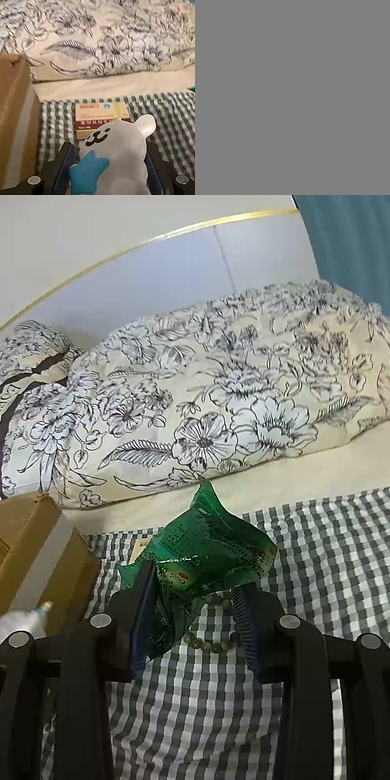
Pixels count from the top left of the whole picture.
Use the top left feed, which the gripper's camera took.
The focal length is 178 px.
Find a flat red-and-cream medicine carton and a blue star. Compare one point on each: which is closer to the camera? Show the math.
Flat red-and-cream medicine carton: at (102, 114), depth ≈ 34.0 cm
Blue star: at (87, 176), depth ≈ 9.0 cm
Comparison: 9.0 < 34.0
Closer: blue star
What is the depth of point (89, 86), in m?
0.456
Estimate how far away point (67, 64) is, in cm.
42.3
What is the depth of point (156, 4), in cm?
53.8
